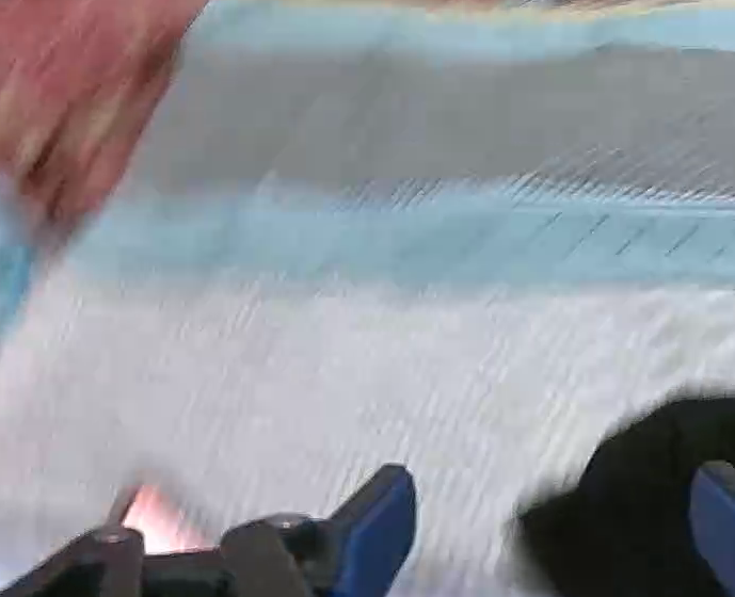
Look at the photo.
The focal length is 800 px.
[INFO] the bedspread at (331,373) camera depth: 46.9 centimetres
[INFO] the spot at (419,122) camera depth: 64.0 centimetres
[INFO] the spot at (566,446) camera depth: 37.3 centimetres
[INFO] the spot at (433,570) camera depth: 31.5 centimetres
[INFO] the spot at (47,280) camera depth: 60.8 centimetres
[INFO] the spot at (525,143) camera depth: 59.4 centimetres
